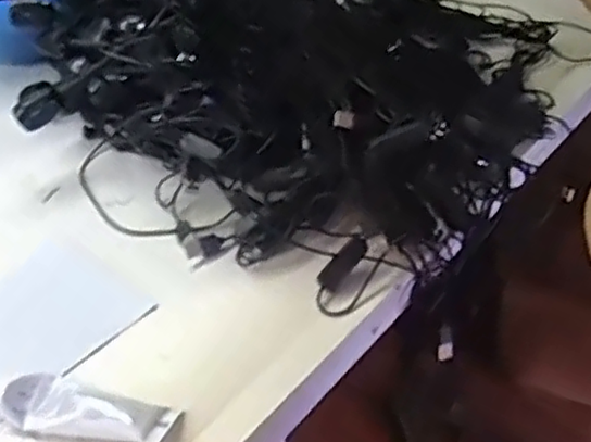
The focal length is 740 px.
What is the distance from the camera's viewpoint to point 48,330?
0.514 metres

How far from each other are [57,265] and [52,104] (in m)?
0.153

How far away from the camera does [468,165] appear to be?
0.555 meters

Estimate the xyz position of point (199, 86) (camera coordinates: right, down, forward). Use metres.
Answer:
(-0.079, -0.111, 0.604)

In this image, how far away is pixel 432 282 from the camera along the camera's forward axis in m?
0.540

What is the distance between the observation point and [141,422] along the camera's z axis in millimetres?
427

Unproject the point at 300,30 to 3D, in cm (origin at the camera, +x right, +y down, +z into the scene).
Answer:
(0.4, -15.3, 59.3)

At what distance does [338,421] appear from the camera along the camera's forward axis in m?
1.172

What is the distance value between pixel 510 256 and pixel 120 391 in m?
0.585

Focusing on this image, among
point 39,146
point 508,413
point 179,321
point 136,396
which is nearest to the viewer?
point 136,396

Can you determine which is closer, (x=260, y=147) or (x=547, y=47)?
(x=260, y=147)

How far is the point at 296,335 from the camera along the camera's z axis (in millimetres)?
492

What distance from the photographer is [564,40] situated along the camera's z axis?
0.744m

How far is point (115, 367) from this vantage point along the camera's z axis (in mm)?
480

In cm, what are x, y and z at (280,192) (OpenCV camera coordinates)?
(-1.1, -2.1, 54.9)

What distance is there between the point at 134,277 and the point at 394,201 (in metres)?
0.199

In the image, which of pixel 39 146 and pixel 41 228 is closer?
pixel 41 228

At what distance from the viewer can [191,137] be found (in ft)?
1.872

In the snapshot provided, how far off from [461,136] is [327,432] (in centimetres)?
72.5

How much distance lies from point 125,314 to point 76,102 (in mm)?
226

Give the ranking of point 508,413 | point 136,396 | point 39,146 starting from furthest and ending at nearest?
point 508,413 > point 39,146 > point 136,396

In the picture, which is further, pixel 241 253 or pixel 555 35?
pixel 555 35

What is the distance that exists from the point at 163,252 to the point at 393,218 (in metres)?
0.175
